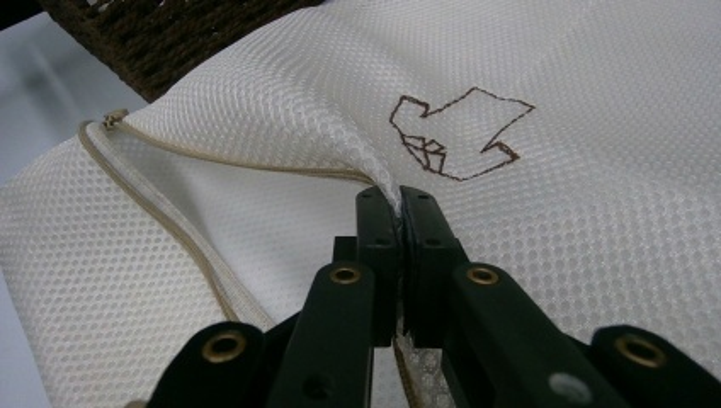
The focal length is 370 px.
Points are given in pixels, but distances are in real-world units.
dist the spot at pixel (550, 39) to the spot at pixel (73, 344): 271 millimetres.
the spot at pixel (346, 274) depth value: 76 millimetres.
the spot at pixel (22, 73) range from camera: 303 millimetres.
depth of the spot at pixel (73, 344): 131 millimetres.
